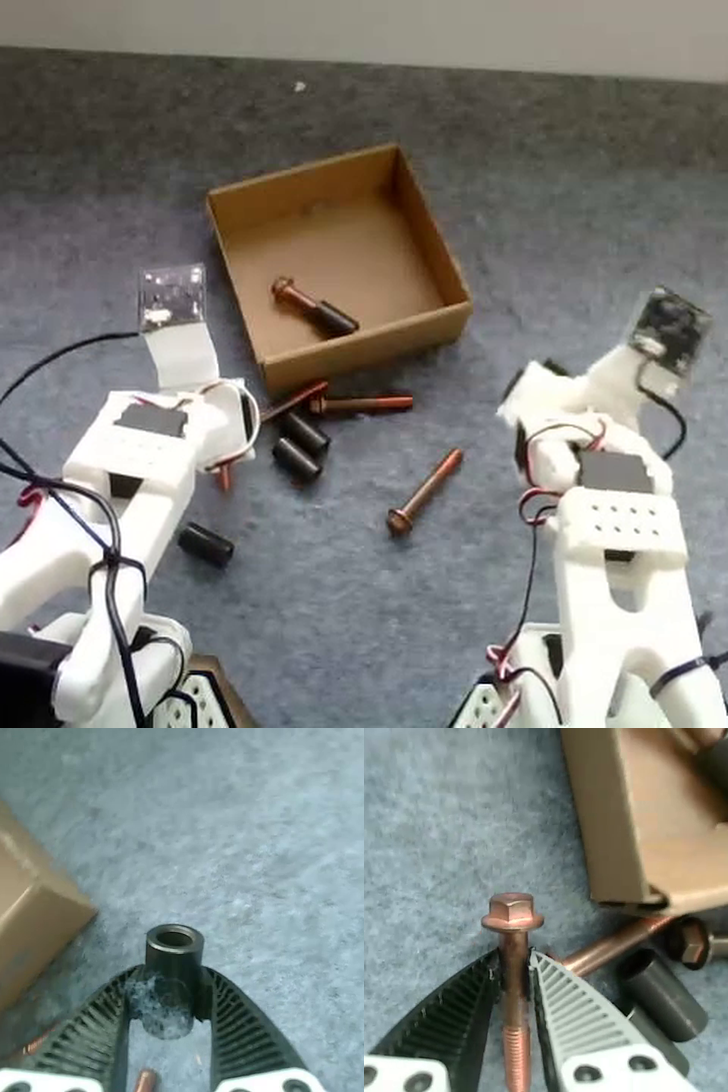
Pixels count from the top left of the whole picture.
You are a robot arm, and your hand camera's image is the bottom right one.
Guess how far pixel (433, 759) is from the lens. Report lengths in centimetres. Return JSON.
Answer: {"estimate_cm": 12.9}
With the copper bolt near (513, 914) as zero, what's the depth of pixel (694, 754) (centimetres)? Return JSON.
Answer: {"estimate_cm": 3.0}
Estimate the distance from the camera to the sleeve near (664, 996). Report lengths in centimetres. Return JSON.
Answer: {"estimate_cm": 13.1}
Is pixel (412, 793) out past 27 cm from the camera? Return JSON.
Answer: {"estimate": false}
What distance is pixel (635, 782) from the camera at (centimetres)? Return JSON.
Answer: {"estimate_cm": 14.1}
